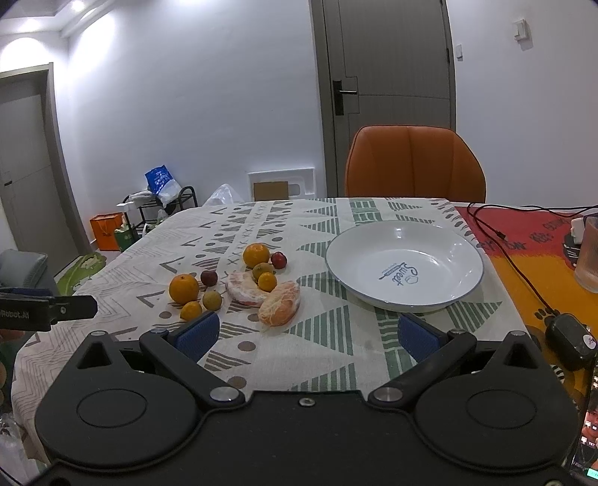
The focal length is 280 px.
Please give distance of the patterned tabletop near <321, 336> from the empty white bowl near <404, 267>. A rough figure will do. The estimated distance from the empty white bowl near <404, 267> to the patterned tabletop near <321, 336> is 168mm.
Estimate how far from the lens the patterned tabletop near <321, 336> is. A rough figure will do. The z-distance from the camera to the patterned tabletop near <321, 336> is 285mm.
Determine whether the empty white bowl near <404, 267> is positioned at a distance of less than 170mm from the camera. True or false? False
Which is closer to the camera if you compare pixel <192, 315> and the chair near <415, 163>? In this photo, of pixel <192, 315> and the chair near <415, 163>, the one closer to the camera is pixel <192, 315>.
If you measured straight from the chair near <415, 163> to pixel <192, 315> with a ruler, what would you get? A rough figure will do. As the crow flies, the chair near <415, 163> to pixel <192, 315> is 823mm.
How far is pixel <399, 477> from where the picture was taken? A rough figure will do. The distance between the lens and pixel <399, 477> is 33mm.
